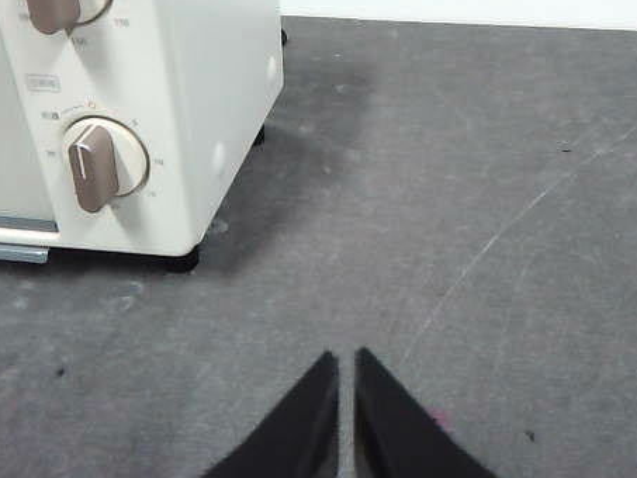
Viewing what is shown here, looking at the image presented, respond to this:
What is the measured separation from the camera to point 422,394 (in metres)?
0.264

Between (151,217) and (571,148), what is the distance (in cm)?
30.2

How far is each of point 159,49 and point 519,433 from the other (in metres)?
0.203

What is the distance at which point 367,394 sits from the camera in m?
0.099

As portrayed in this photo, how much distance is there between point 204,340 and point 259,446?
21.2 centimetres

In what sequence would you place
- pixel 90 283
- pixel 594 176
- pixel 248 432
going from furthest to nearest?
pixel 594 176 > pixel 90 283 > pixel 248 432

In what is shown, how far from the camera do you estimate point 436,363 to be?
0.278 metres

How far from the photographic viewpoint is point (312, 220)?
37.1 cm

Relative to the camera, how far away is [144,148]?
10.48 inches

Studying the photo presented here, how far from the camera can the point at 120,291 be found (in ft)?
1.051

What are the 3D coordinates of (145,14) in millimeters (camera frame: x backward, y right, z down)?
(-232, -63, -82)

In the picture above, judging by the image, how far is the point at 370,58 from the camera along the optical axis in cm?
59.1

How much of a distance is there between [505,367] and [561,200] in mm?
152

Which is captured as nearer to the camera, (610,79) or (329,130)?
(329,130)

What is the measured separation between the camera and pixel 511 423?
25.2 cm

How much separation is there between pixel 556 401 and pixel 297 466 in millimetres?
210

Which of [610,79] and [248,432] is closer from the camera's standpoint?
[248,432]

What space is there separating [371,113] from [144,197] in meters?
0.254

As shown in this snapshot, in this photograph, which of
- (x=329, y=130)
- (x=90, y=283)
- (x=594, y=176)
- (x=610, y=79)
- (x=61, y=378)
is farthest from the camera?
(x=610, y=79)

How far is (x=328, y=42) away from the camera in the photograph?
0.625 metres

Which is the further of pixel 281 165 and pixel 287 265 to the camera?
pixel 281 165

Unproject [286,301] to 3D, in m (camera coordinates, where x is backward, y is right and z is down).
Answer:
(-0.313, -0.016, 0.031)

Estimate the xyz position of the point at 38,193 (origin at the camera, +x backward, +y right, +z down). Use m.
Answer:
(-0.294, -0.127, -0.021)
